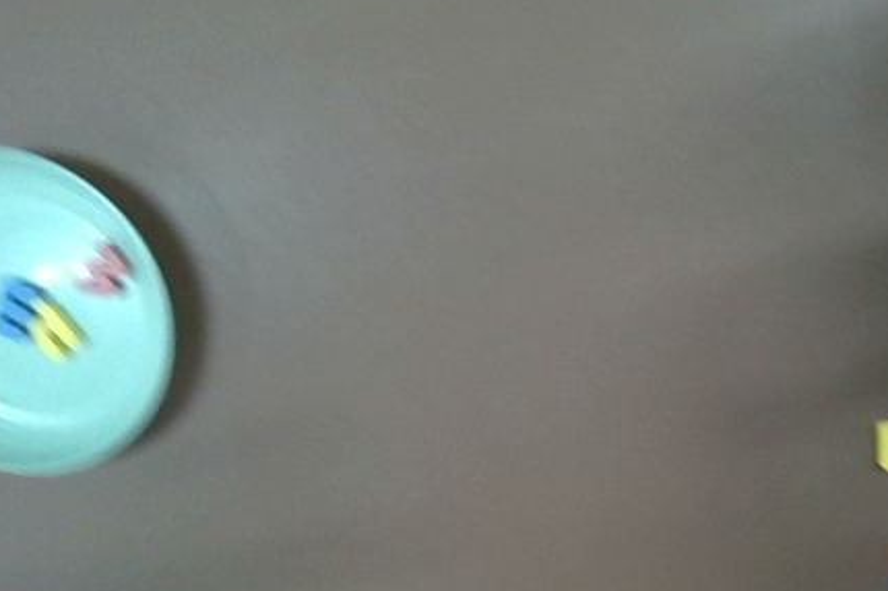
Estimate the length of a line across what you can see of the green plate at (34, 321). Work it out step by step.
Real span: about 19.8 cm
Edges: (34, 156), (34, 474)
Span in pixels = 474 - 156 = 318 px
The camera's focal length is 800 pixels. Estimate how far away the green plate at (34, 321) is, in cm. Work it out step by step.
Distance from the camera = focal length * real span / span in pixels = 800 * 19.8 / 318 = 49.8 cm
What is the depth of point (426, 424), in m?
0.519
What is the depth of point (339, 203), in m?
0.491
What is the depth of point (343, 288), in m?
0.502
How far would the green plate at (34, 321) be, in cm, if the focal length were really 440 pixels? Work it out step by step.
Distance from the camera = focal length * real span / span in pixels = 440 * 19.8 / 318 = 27.4 cm
